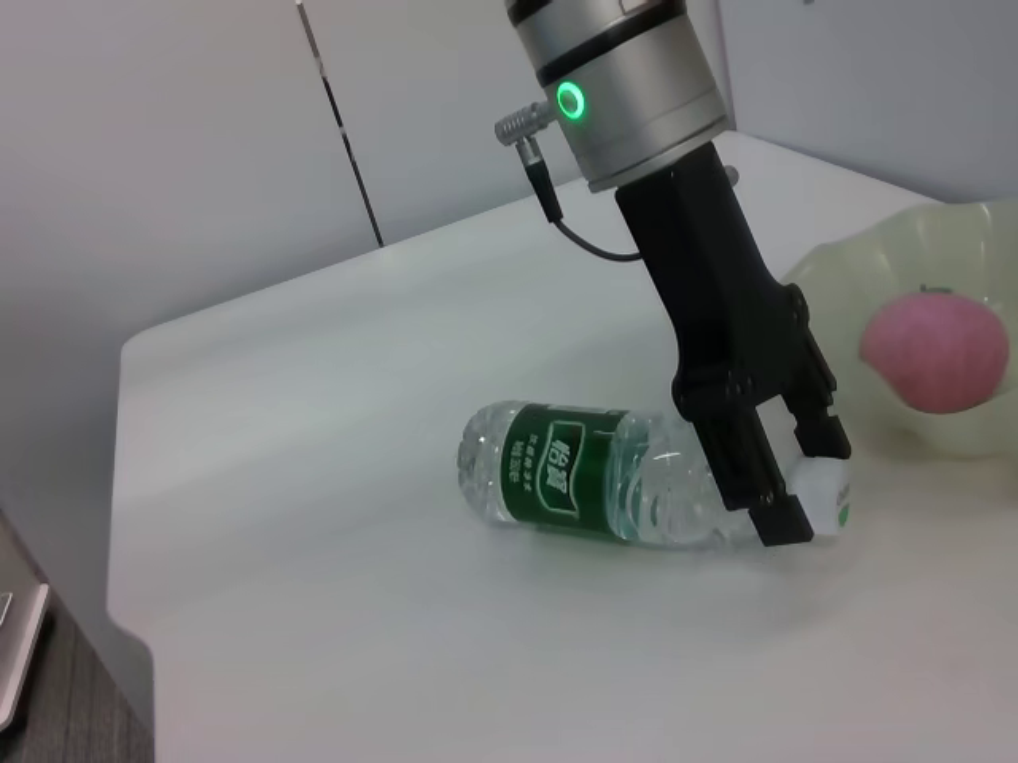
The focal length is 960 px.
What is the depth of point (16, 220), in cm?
77.6
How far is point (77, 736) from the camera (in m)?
1.488
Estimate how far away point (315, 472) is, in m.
0.575
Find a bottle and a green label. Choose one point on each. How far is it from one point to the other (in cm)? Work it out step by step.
Bottle: at (624, 476), depth ≈ 42.3 cm
Green label: at (557, 452), depth ≈ 43.6 cm
Gap across the image ≈ 3.0 cm
Depth gap = 43.6 − 42.3 = 1.3 cm
Straight-line distance = √(gap across the image² + depth gap²) = √(3.0² + 1.3²) = 3.3 cm
